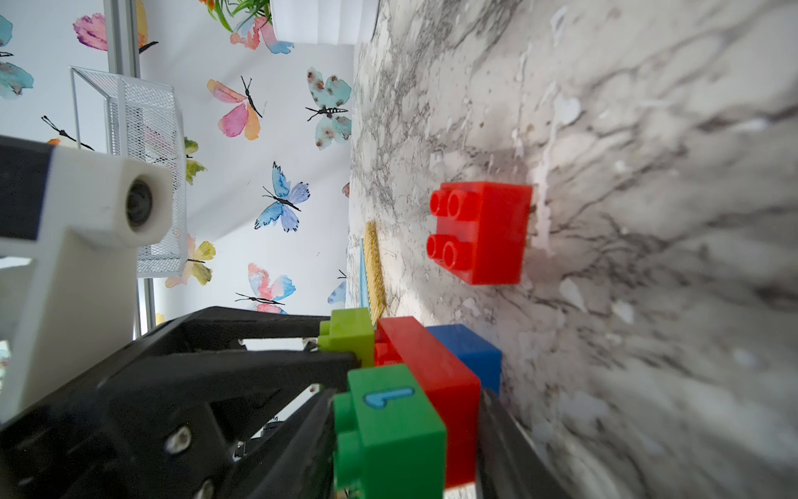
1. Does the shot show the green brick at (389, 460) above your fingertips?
No.
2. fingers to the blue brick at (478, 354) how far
~0.033 m.
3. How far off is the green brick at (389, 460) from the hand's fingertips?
~0.035 m.
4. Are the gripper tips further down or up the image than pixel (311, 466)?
Up.
